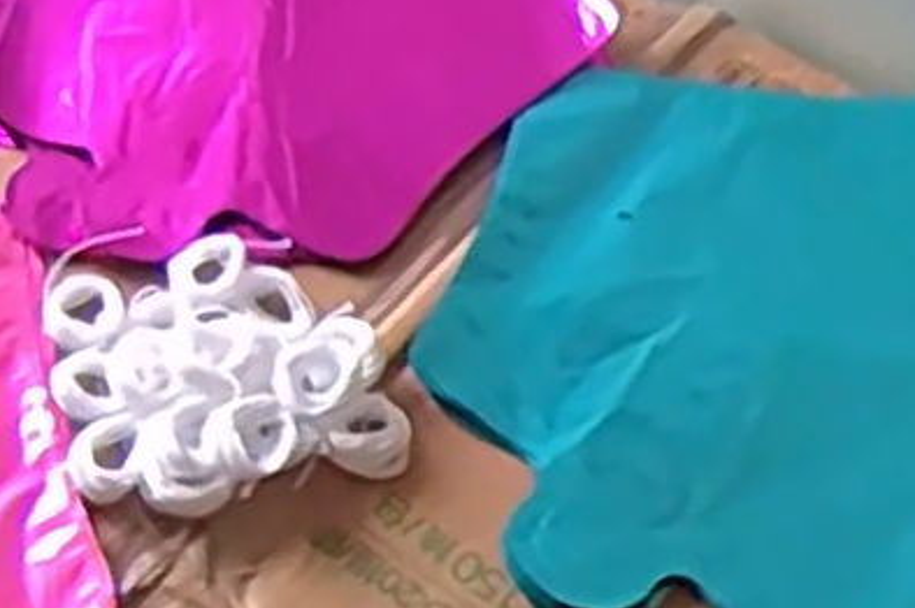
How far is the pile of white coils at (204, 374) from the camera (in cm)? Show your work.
Edges: (57, 406), (399, 409)
Real size ≈ 10.8 cm
Apparent size = √((399 − 57)² + (409 − 406)²) = 342 px
Focal length ≈ 1640 px
Depth = focal length × real size / apparent size = 1640 × 10.8 / 342 = 51.8 cm
